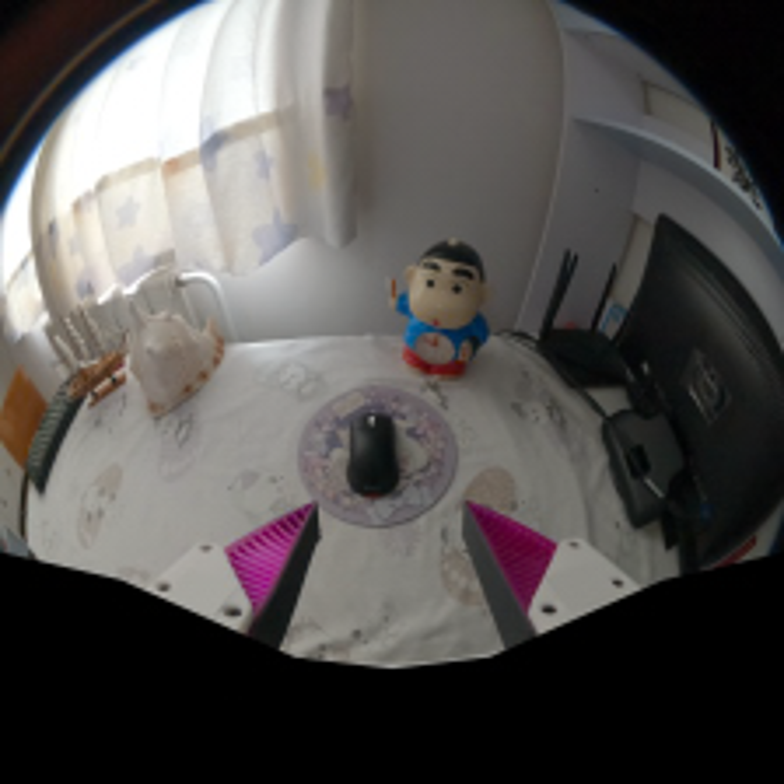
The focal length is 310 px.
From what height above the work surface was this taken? 0.384m
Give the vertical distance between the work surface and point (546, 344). 0.031m
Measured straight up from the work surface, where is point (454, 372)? 0.017m
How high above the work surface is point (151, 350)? 0.128m
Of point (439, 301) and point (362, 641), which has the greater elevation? point (439, 301)
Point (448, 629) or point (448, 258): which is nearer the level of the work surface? point (448, 629)
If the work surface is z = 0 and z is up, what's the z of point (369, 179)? 0.264m
